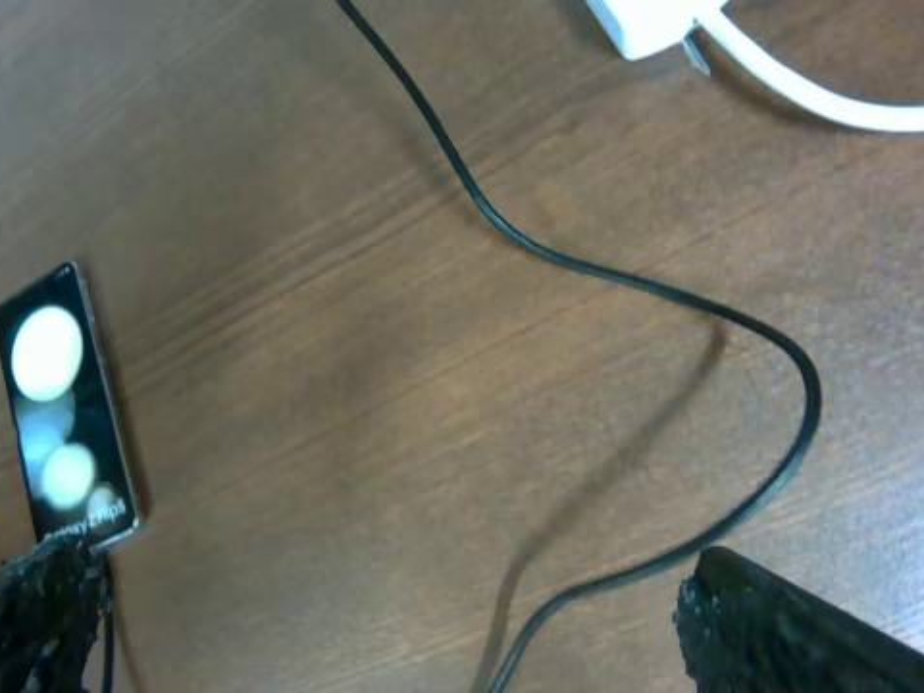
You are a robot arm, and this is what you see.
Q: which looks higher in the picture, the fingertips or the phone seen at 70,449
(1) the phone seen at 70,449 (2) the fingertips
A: (1) the phone seen at 70,449
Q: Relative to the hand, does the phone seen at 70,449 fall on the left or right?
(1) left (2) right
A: (1) left
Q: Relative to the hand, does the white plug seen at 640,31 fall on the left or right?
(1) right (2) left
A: (1) right
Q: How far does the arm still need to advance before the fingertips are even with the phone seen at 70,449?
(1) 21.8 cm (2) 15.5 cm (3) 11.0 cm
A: (1) 21.8 cm
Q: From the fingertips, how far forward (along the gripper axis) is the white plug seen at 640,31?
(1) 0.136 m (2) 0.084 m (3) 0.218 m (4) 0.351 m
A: (3) 0.218 m
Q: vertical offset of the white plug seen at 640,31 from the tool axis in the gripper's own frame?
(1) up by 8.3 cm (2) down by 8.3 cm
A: (1) up by 8.3 cm
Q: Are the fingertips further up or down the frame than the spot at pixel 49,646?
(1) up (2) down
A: (1) up
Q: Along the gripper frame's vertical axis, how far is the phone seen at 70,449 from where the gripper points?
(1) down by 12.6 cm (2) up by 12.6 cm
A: (1) down by 12.6 cm
